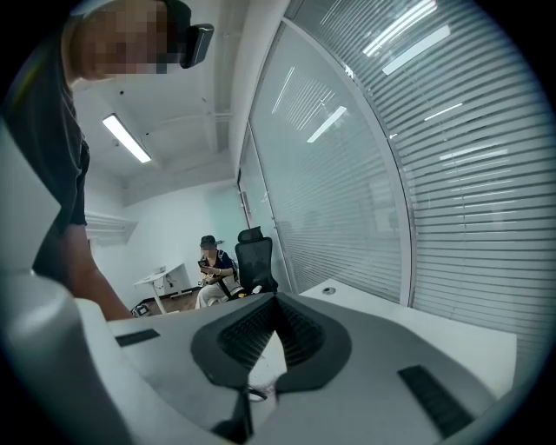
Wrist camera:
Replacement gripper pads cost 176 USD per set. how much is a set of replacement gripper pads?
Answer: 176 USD
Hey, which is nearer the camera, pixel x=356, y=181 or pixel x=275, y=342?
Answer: pixel x=275, y=342
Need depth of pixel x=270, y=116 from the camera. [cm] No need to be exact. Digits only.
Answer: 84
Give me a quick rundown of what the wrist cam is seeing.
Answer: It's a fisheye view of a white office-like room, with the dark gripper jaws at the bottom of the frame. Someone in a dark top leans in close on the left, and another person sits further back near a black chair and a white table. Glass partitions with blinds run along the right side.
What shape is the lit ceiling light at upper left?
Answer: A long, narrow rectangle
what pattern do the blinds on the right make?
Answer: They make a pattern of thin, closely spaced horizontal stripes.
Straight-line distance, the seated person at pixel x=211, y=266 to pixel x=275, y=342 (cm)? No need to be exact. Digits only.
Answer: 137
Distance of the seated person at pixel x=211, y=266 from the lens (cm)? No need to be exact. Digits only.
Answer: 146
